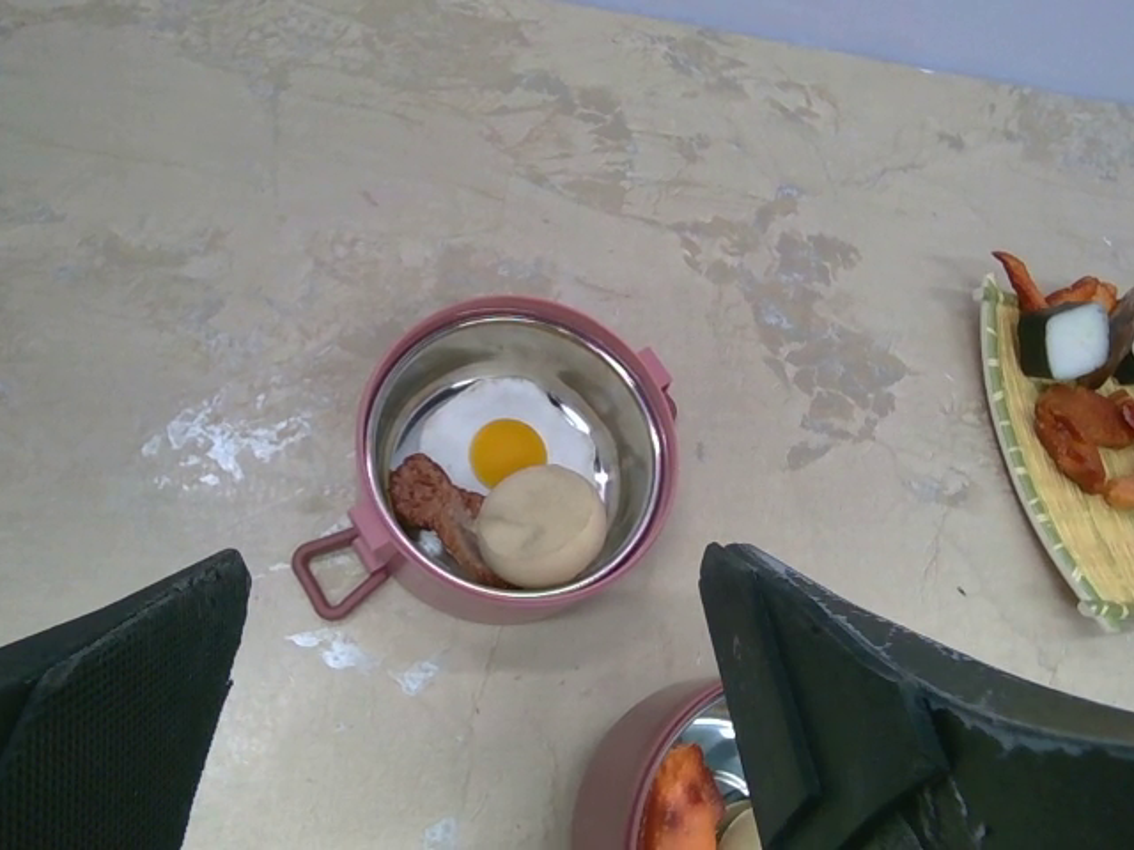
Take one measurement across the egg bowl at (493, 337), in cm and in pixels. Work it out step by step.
Actual span ≈ 14.3 cm
Opposite edges: (356, 455), (675, 465)
Span in pixels = sqrt((675 - 356)^2 + (465 - 455)^2) = 319 px
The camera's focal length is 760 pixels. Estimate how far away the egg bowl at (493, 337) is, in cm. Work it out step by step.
Distance from the camera = focal length * actual span / span in pixels = 760 * 14.3 / 319 = 34.1 cm
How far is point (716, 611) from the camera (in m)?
0.14
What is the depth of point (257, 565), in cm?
35.7
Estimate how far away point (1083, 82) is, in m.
0.61
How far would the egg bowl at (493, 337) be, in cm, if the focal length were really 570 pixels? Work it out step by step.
Distance from the camera = focal length * actual span / span in pixels = 570 * 14.3 / 319 = 25.6 cm
